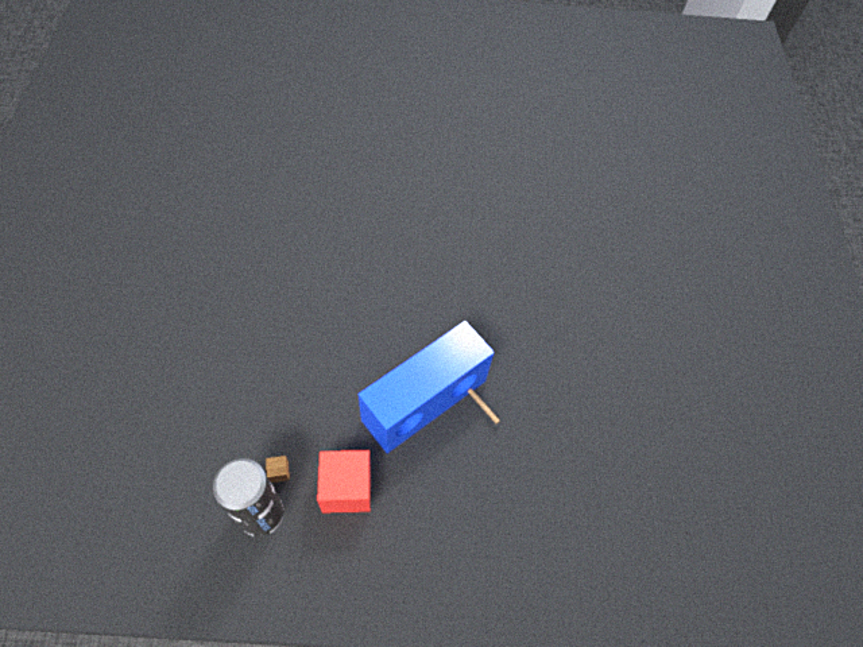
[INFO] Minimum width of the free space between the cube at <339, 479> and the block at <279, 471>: 4 centimeters
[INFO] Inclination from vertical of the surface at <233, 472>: 89°
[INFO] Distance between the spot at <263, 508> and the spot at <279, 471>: 10 centimeters
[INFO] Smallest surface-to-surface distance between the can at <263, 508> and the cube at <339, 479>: 5 centimeters
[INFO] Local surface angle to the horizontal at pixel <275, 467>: 0°
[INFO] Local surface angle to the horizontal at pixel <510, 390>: 0°
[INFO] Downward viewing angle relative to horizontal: 60°
